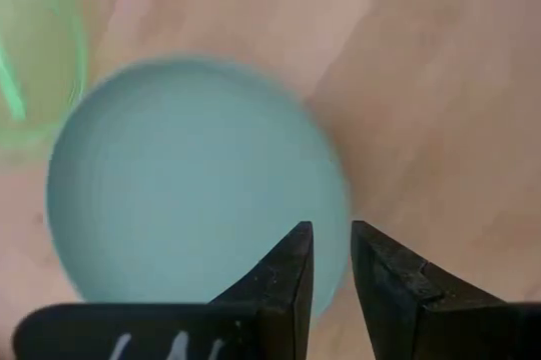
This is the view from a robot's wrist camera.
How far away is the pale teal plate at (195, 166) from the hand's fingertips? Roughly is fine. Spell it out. Fourteen centimetres.
